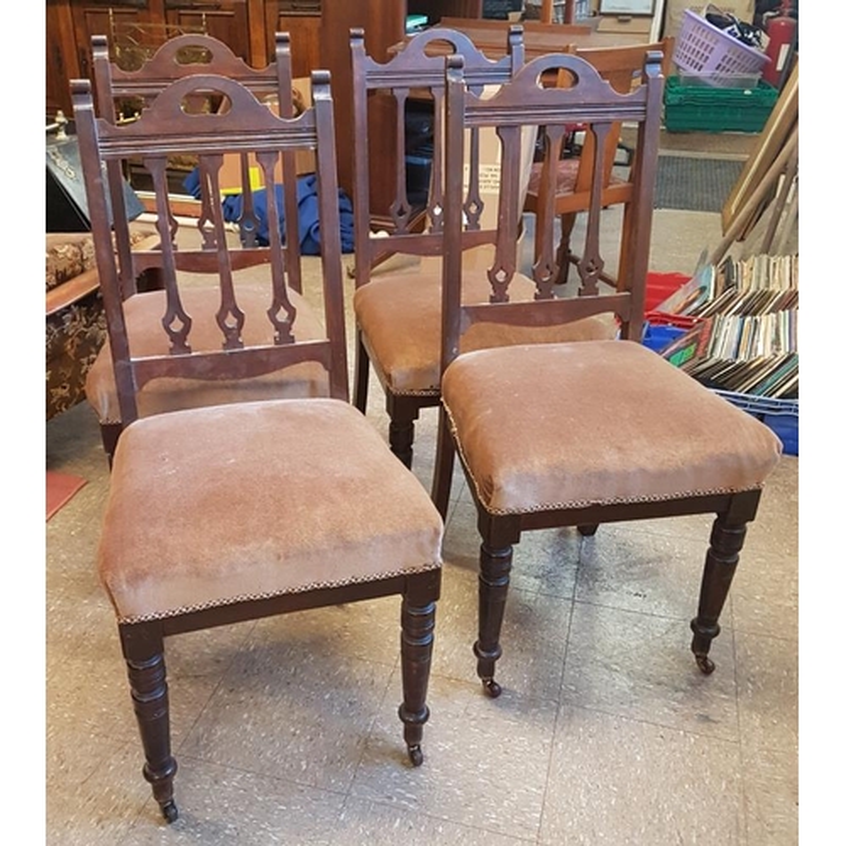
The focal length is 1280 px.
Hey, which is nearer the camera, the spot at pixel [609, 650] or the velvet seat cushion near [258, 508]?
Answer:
the velvet seat cushion near [258, 508]
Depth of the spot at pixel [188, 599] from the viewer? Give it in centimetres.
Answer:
200.7 cm
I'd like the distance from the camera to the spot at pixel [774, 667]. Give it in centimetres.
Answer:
239.9 cm
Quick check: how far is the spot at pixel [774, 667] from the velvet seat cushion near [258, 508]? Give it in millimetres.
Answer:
1041 mm
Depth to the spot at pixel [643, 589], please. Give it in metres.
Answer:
2.554 m
